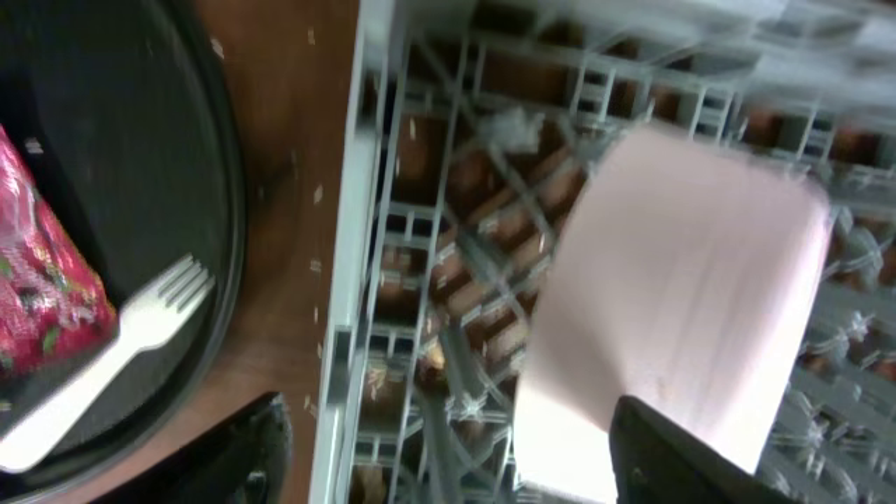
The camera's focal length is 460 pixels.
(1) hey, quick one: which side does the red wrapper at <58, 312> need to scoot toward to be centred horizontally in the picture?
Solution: Right
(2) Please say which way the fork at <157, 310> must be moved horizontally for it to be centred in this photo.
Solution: Right
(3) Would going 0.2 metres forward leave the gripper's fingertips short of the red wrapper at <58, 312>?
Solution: Nope
